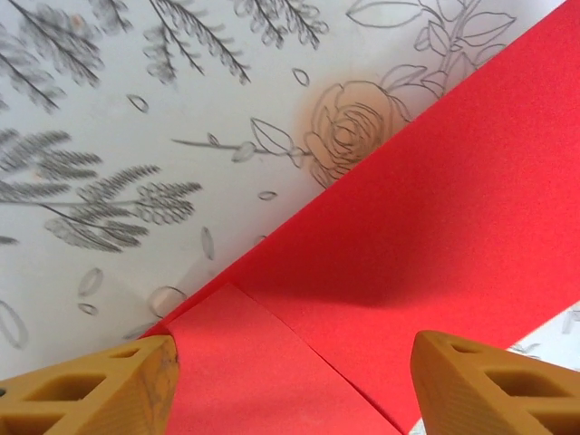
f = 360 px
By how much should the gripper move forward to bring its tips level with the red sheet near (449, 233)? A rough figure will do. 0.02 metres.
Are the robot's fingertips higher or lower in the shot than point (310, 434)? Higher.
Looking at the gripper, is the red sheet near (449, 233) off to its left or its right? Right.
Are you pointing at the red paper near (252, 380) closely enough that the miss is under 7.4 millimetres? No.
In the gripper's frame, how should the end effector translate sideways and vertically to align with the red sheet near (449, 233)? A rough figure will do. 0.05 metres to the right, then 0.02 metres up.
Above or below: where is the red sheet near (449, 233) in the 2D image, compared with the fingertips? Above.
